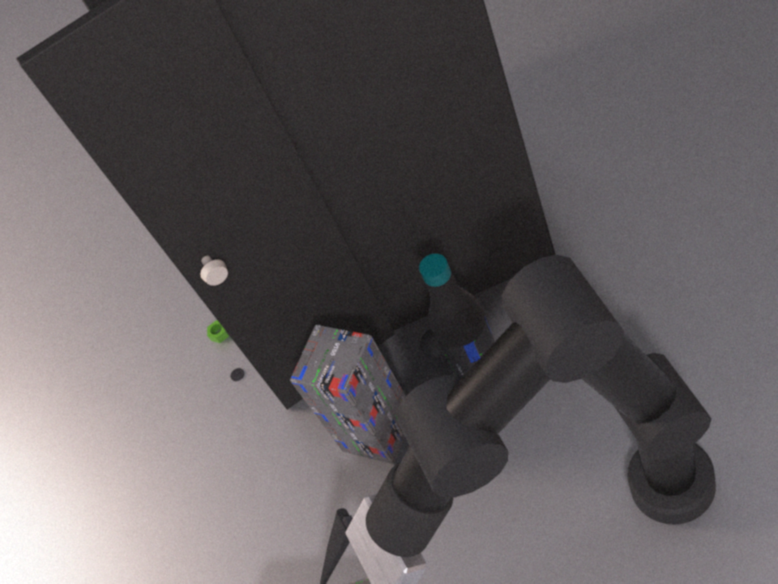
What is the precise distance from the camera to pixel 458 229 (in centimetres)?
126.3

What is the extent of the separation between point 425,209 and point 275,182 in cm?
19.9

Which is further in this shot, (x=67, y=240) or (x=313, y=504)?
(x=67, y=240)

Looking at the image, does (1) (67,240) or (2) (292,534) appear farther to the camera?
(1) (67,240)

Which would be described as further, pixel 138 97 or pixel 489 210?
pixel 489 210

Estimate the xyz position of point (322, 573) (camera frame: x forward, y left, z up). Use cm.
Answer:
(108.3, 6.7, -28.4)

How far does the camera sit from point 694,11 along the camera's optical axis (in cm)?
153.1

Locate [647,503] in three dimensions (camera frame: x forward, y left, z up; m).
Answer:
(1.115, -0.268, -0.219)

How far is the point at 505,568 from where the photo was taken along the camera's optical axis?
115.6 centimetres

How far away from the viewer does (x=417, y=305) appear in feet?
4.423

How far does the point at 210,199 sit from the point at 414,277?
326 mm

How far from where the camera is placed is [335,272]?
48.49 inches

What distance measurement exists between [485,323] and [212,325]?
0.423 m

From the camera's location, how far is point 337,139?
43.35 inches

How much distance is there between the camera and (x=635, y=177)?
4.585ft

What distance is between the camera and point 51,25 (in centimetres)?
198.0

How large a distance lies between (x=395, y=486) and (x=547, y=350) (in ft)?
0.658

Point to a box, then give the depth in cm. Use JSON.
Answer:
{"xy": [351, 392], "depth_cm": 113.6}
